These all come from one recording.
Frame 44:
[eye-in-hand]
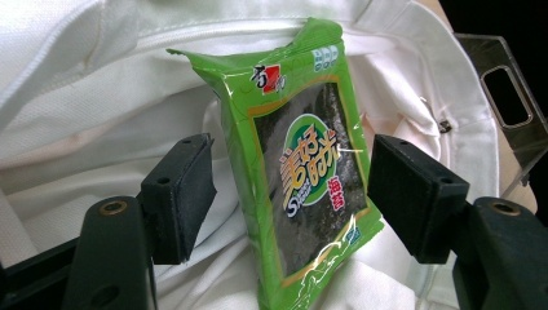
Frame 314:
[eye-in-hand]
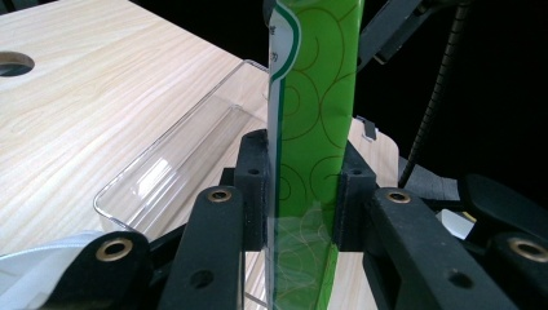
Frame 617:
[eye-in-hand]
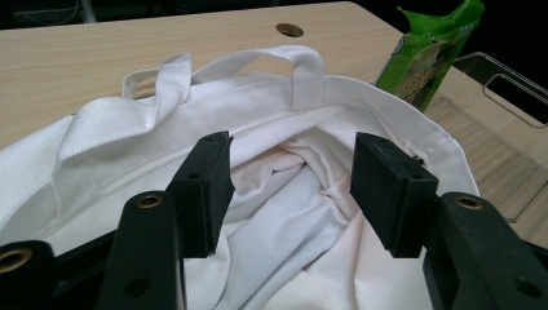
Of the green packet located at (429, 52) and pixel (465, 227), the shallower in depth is pixel (465, 227).
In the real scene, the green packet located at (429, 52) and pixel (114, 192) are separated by 255 mm, point to point.
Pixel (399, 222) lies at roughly 81 mm from the camera.
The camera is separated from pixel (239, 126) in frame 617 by 212 mm.
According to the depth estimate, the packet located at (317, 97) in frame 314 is 75 mm from the camera.
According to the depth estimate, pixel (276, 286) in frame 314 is 97 mm from the camera.
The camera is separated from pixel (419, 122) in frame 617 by 205 mm.
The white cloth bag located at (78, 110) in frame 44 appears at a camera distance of 95 mm.
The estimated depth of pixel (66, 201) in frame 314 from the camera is 254 mm.
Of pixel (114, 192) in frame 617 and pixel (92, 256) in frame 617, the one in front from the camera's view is pixel (92, 256) in frame 617.
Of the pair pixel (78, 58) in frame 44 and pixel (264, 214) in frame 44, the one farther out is pixel (264, 214) in frame 44.
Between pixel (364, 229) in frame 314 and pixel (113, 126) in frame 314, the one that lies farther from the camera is pixel (113, 126) in frame 314.
